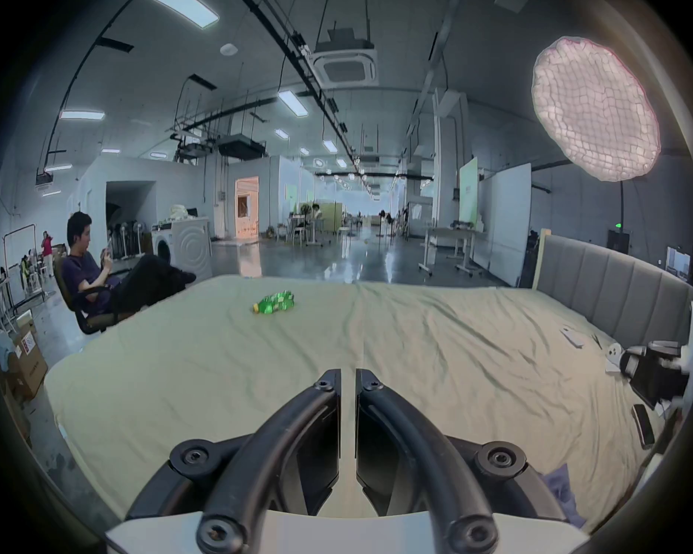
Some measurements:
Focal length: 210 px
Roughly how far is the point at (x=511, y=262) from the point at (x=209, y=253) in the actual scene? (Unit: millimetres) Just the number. 4164
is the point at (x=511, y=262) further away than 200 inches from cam No.
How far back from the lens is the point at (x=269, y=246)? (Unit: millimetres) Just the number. 5325
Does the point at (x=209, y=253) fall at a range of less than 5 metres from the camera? Yes.
